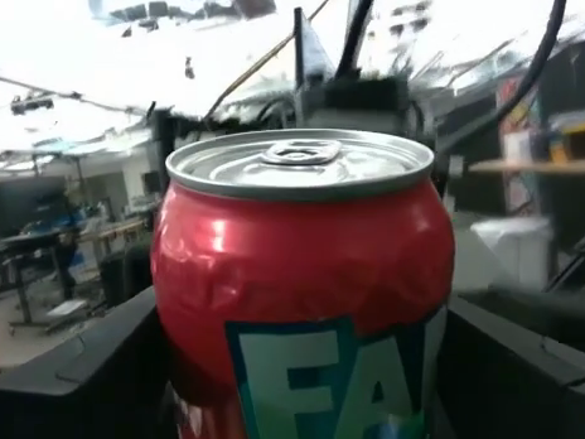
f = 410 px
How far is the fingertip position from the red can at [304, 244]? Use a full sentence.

The red can is located 4.6 cm from the end effector's fingertips.

